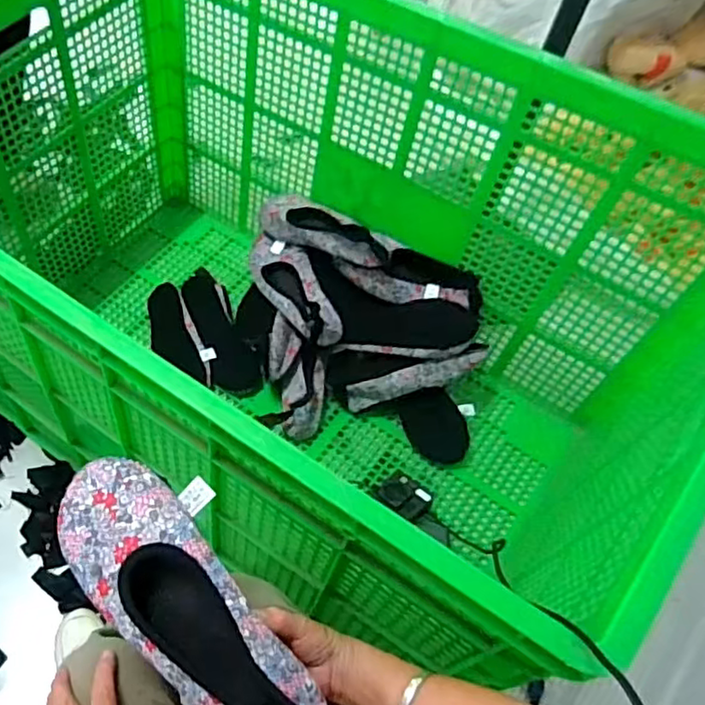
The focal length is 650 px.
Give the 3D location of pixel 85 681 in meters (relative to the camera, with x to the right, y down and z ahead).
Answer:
(-0.223, 0.277, 0.477)

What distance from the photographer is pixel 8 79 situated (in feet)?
3.267

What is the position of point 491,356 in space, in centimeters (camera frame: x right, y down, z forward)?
(23.6, 2.3, 128.0)

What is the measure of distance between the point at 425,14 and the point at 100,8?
0.519 meters

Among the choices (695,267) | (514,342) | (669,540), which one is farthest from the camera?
(514,342)

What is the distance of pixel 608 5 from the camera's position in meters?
1.866

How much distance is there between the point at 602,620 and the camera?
22.05 inches

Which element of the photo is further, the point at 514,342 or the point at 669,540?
the point at 514,342

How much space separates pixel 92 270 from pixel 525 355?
33.13 inches

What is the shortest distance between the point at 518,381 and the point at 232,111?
28.77 inches

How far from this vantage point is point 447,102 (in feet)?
3.488

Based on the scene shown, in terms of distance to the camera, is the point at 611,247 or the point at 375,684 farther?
the point at 611,247

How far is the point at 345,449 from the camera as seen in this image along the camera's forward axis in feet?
3.829

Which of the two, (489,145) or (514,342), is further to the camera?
(514,342)

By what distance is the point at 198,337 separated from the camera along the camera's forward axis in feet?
3.988

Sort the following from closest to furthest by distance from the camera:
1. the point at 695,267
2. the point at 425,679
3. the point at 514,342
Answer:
the point at 425,679, the point at 695,267, the point at 514,342

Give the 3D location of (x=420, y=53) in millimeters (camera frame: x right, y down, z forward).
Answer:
(77, -404, 1040)

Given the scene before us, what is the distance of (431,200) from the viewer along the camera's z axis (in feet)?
3.861

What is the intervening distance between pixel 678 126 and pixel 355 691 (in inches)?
32.47

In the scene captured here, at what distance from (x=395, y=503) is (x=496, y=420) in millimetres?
301

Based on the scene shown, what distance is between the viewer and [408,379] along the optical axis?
45.93 inches

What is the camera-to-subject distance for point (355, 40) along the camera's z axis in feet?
3.514

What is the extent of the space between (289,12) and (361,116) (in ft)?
0.615
